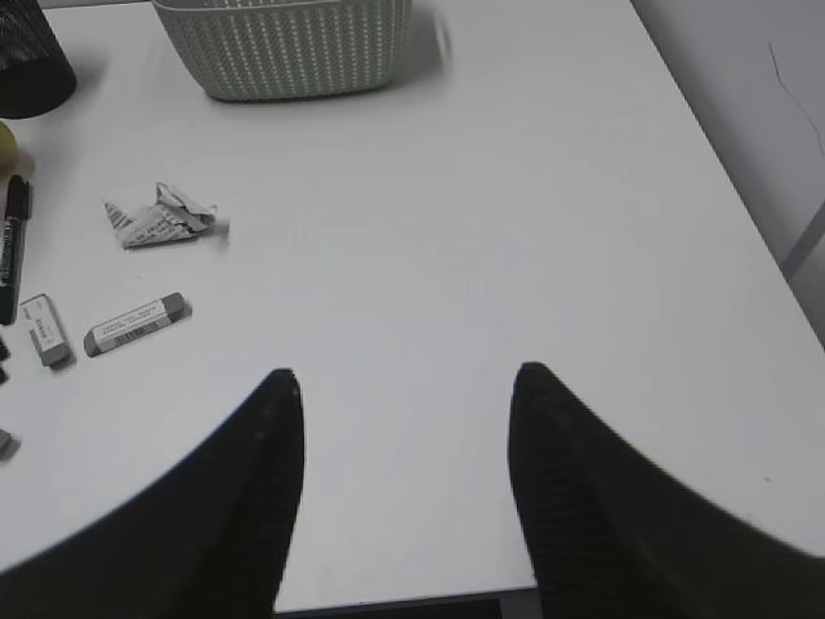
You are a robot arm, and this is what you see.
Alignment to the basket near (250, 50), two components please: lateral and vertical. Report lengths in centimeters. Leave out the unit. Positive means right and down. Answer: -11.4, -3.5
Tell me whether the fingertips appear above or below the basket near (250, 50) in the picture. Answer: below
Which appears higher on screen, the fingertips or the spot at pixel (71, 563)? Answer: the fingertips
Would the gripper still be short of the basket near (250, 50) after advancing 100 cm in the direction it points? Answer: no
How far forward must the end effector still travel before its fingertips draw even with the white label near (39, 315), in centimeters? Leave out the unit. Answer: 25.8
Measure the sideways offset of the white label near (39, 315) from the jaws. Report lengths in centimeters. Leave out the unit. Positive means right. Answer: -22.4
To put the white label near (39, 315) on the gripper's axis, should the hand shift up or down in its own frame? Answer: down
